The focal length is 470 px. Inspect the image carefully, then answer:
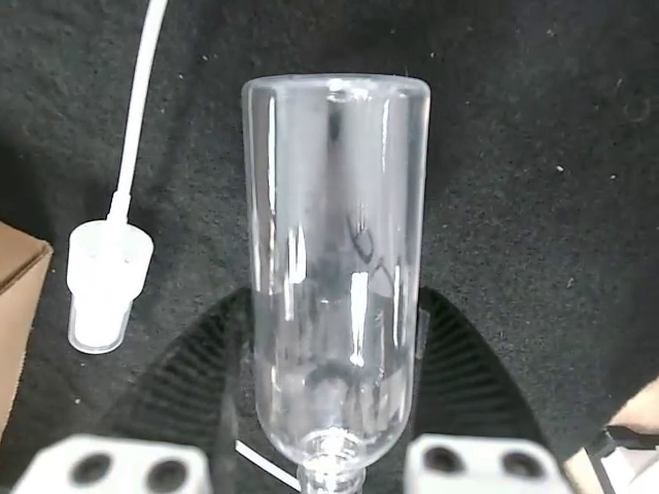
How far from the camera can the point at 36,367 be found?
188 millimetres

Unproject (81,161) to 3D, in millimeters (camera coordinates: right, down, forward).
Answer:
(-74, -25, 143)

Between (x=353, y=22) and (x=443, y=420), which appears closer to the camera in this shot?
(x=443, y=420)

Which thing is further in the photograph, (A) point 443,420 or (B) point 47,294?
(B) point 47,294

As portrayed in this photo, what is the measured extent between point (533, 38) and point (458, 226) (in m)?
0.053

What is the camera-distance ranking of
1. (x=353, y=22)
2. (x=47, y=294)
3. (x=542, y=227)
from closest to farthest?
(x=353, y=22) < (x=542, y=227) < (x=47, y=294)

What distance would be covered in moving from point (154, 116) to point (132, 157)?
15 mm

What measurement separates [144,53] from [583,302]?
0.150m

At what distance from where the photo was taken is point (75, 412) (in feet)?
0.652

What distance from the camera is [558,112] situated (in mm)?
123

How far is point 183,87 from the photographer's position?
12.9cm

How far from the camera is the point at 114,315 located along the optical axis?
0.506 ft

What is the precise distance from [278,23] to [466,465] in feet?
0.351

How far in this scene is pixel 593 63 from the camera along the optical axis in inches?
4.58

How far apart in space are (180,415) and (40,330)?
0.120 metres

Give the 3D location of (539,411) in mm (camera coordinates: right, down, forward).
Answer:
(80, 63, 175)

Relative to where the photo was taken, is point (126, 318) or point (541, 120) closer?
point (541, 120)

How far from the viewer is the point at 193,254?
155 mm

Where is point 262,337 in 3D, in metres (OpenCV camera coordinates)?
(-0.016, 0.024, 0.118)

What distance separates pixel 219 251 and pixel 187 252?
1.1 centimetres

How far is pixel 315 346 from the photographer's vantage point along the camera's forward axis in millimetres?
112

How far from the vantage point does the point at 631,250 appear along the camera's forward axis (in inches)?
5.49

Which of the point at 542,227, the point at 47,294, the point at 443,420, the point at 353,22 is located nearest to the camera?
the point at 443,420
